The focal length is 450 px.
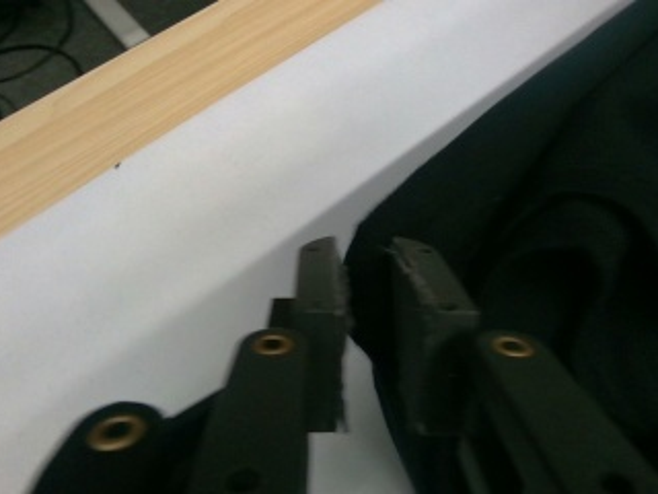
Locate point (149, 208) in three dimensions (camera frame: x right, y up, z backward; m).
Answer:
(-0.092, 0.019, -0.227)

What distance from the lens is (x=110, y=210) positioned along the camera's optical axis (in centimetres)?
22.8

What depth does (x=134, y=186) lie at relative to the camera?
0.23 meters

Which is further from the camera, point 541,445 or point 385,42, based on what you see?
point 385,42

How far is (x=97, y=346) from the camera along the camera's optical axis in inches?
7.89

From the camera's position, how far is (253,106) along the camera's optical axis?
252 millimetres

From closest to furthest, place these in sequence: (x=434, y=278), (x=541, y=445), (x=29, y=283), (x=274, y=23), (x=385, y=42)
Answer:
(x=541, y=445)
(x=434, y=278)
(x=29, y=283)
(x=385, y=42)
(x=274, y=23)

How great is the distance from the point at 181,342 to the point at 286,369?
0.15 meters

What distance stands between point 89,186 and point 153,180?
0.03m

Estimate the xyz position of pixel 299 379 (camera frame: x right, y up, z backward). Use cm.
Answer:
(-0.4, -1.9, -6.4)

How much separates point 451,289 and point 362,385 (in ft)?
0.38

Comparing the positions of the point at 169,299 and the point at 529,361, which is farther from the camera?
the point at 169,299

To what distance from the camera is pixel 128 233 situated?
0.729 ft

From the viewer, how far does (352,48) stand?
0.27 m

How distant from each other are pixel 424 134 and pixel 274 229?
0.10 meters

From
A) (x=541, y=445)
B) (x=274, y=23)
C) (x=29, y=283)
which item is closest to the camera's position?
(x=541, y=445)

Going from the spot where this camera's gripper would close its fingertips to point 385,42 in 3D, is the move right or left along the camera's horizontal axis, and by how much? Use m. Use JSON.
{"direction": "right", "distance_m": 0.025}

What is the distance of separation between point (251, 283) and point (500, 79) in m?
0.18

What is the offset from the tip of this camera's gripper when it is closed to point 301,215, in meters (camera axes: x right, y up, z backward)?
(-0.022, 0.023, -0.110)

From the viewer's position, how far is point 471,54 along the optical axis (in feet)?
0.86

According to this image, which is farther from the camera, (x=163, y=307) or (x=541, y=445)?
(x=163, y=307)

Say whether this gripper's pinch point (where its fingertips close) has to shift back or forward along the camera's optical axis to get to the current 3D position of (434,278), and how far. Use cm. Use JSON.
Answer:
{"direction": "back", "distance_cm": 2.3}

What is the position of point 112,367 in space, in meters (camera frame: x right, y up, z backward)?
(-0.096, -0.053, -0.197)

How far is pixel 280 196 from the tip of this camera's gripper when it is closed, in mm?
124

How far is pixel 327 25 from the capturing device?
1.000 feet

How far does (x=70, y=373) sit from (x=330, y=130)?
173 millimetres

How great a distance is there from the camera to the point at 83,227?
0.735ft
